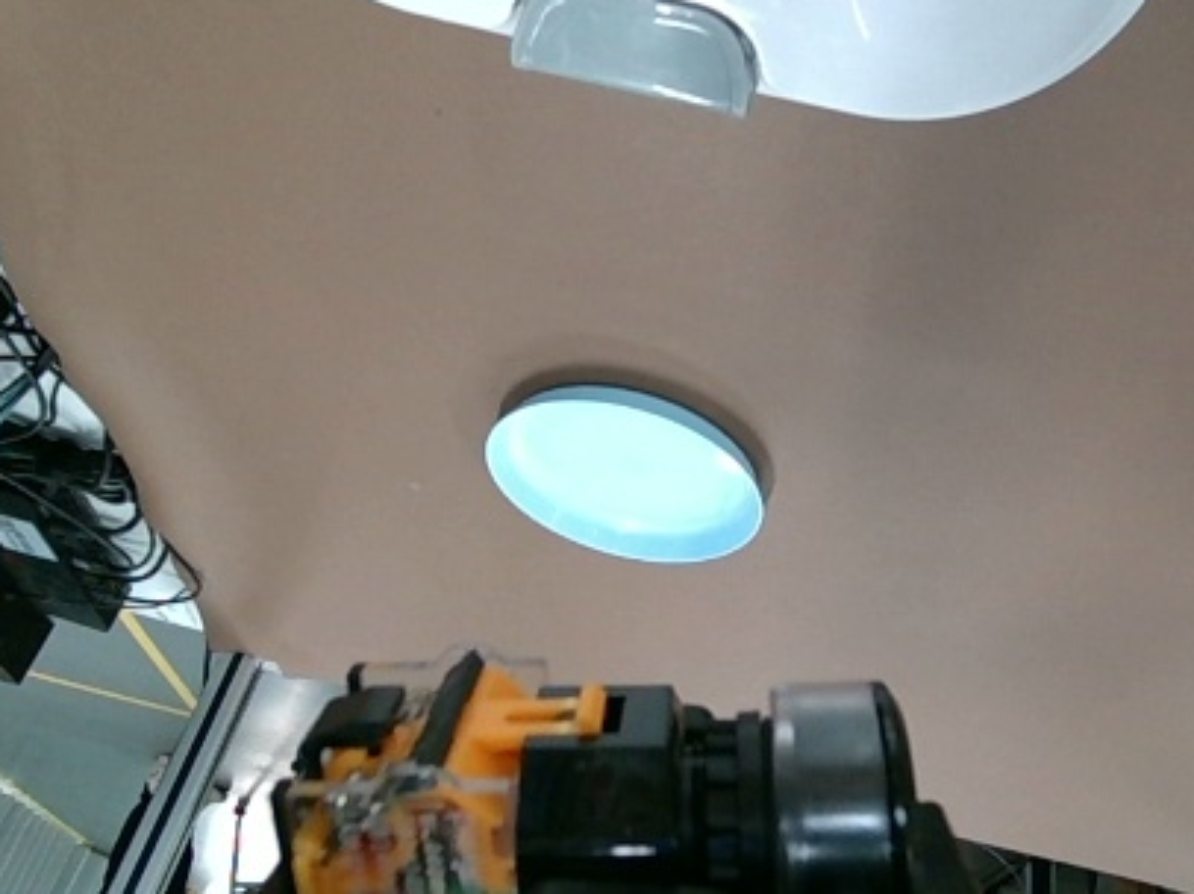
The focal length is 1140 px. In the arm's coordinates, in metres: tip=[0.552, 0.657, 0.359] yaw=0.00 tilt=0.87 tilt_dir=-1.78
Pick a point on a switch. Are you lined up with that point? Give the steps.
Switch: pixel (419, 851)
Going straight down, the gripper lands at: (849, 7)
Gap right in the picture ~ -0.017 m
Gap up in the picture ~ 0.044 m (measured in the arm's xy plane; from this camera angle, the point appears below the landing spot)
Picture right, in the arm's axes = (cos(yaw), sin(yaw)) = (cos(0.00), sin(0.00)) = (1.000, 0.000)
Picture up, in the arm's axes = (-sin(yaw), cos(yaw)) = (0.000, 1.000)
Move = gap right * picture right + gap up * picture up = -0.017 * (1.000, 0.000) + 0.044 * (0.000, 1.000) = (-0.017, 0.044) m
Goal = tip + move = (0.552, 0.657) + (-0.017, 0.044) = (0.535, 0.701) m
Distance to move = sqrt((-0.017)**2 + 0.044**2) = 0.047 m
Lined up (within 0.02 m)? 0.047 >= 0.02, so no
